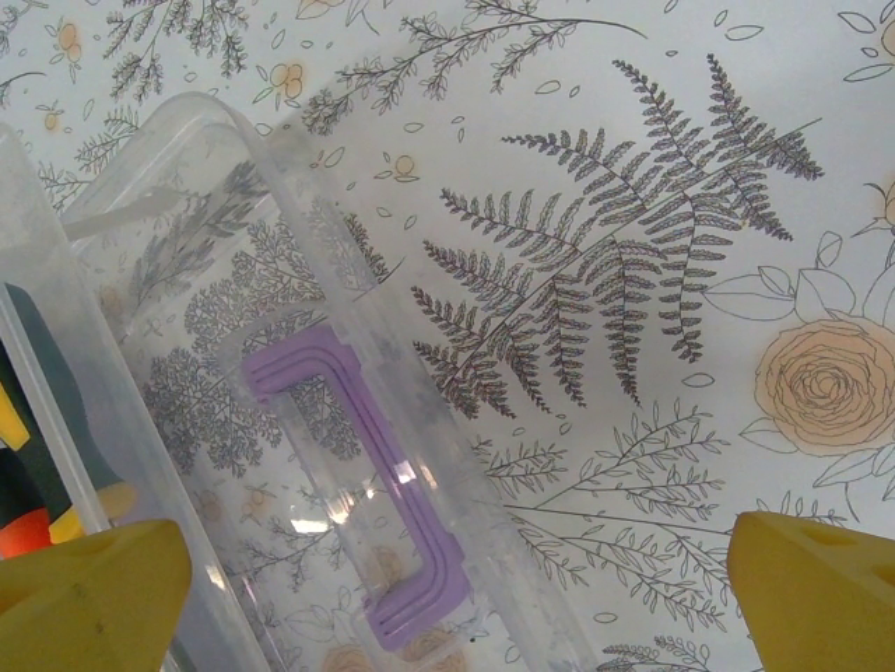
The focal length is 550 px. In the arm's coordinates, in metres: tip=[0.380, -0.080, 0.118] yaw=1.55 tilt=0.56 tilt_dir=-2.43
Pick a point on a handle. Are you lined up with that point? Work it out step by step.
Handle: pixel (424, 598)
Where the gripper would land: (571, 427)
Error right in the image: about -0.059 m
Error up in the image: about -0.072 m
Image right, in the arm's axes = (cos(yaw), sin(yaw)) = (cos(1.55), sin(1.55)) = (0.021, 1.000)
Image up, in the arm's axes = (-sin(yaw), cos(yaw)) = (-1.000, 0.021)
Move = error right * image right + error up * image up = -0.059 * (0.021, 1.000) + (-0.072) * (-1.000, 0.021) = (0.071, -0.061) m
Target = tip + move = (0.380, -0.080) + (0.071, -0.061) = (0.451, -0.141) m
Distance to move = sqrt(0.071^2 + (-0.061)^2) = 0.094 m
Lined up (within 0.02 m)? 0.094 >= 0.02, so no
